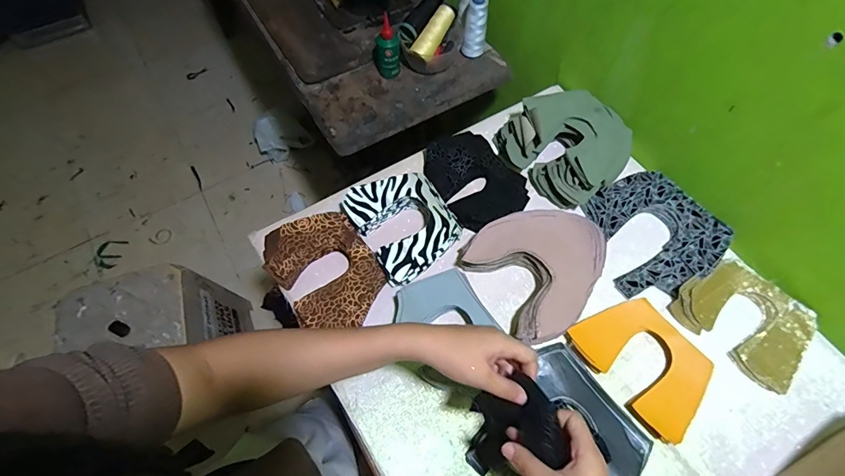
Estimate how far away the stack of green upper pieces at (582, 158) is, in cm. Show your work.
Opposite edges: (522, 100), (611, 183)
Physical span ≈ 19.9 cm
Span in pixels = √((611 − 522)² + (183 − 100)²) = 122 px
Focal length ≈ 410 px
Distance from the camera = focal length × physical span / span in pixels = 410 × 19.9 / 122 = 66.9 cm
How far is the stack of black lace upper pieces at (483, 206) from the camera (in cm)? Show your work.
Opposite edges: (445, 137), (503, 216)
Physical span ≈ 15.9 cm
Span in pixels = √((503 − 445)² + (216 − 137)²) = 98 px
Distance from the camera = focal length × physical span / span in pixels = 410 × 15.9 / 98 = 66.5 cm
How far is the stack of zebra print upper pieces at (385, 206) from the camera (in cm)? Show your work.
Opposite edges: (350, 186), (413, 281)
Physical span ≈ 17.3 cm
Span in pixels = √((413 − 350)² + (281 − 186)²) = 114 px
Distance from the camera = focal length × physical span / span in pixels = 410 × 17.3 / 114 = 62.2 cm
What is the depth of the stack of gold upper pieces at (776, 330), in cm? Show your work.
Opposite edges: (680, 287), (798, 368)
Physical span ≈ 19.9 cm
Span in pixels = √((798 − 680)² + (368 − 287)²) = 143 px
Distance from the camera = focal length × physical span / span in pixels = 410 × 19.9 / 143 = 57.1 cm
